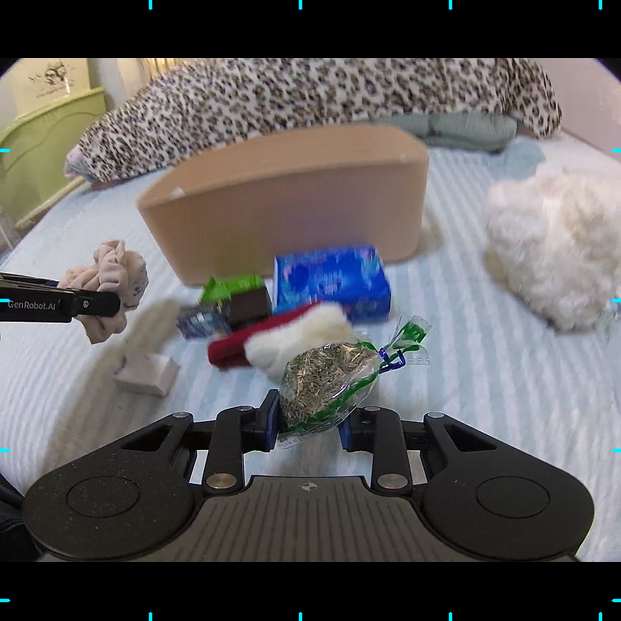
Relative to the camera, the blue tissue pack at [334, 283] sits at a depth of 22.5 centimetres.
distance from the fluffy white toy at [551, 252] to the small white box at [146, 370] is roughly 36.5 centimetres
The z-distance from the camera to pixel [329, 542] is 4.2 centimetres.
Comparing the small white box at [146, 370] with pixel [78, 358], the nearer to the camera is the small white box at [146, 370].
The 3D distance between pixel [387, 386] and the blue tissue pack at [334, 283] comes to 8.9 centimetres.
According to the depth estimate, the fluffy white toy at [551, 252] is 17.7 centimetres from the camera.
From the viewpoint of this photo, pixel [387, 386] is 20.3 centimetres away.
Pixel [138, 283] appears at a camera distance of 21.6 centimetres.
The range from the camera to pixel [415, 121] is 54.2 centimetres.
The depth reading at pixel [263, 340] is 19.3 centimetres.
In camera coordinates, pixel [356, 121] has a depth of 55.3 centimetres.
